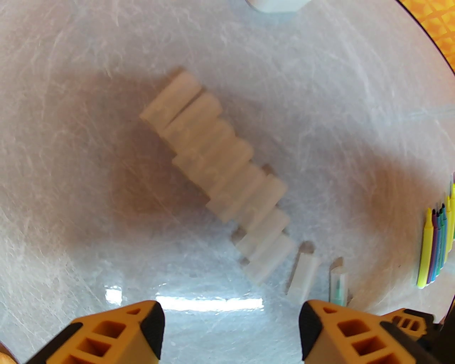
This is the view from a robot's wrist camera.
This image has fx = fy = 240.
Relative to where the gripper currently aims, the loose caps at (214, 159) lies 1 mm right and 38 mm up.
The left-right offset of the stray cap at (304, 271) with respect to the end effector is 64 mm right.
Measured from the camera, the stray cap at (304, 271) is 159 mm away.
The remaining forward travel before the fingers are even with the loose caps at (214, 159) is 65 mm.
